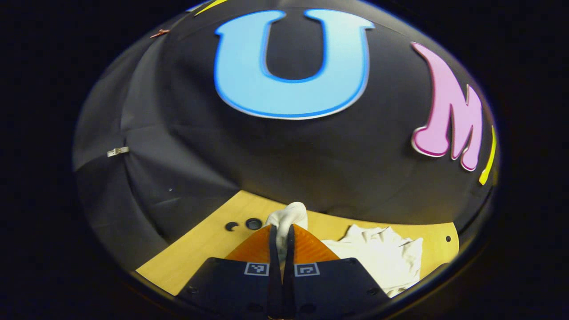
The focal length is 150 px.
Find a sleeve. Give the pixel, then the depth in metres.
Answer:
[289, 215], 0.146 metres

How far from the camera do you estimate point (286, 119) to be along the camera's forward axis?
261 mm

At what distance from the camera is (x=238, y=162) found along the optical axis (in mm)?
390

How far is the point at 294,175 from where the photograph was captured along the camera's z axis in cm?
34.9

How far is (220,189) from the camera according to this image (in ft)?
1.659

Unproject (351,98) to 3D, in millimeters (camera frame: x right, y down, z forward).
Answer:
(113, -124, 195)

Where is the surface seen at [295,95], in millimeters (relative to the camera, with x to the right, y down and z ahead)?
(21, -135, 225)

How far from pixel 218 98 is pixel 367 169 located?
383 mm

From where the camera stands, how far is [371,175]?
0.872ft

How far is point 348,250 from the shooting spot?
295 millimetres

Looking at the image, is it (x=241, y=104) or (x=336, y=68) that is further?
(x=241, y=104)

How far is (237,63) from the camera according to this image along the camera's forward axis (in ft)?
0.713

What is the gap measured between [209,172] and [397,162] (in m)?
0.567

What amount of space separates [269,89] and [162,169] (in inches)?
20.35

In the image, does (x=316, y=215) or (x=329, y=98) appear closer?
(x=329, y=98)

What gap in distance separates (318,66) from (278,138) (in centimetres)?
18.4

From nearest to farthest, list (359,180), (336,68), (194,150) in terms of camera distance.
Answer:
(336,68) → (359,180) → (194,150)

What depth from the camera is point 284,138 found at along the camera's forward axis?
291mm
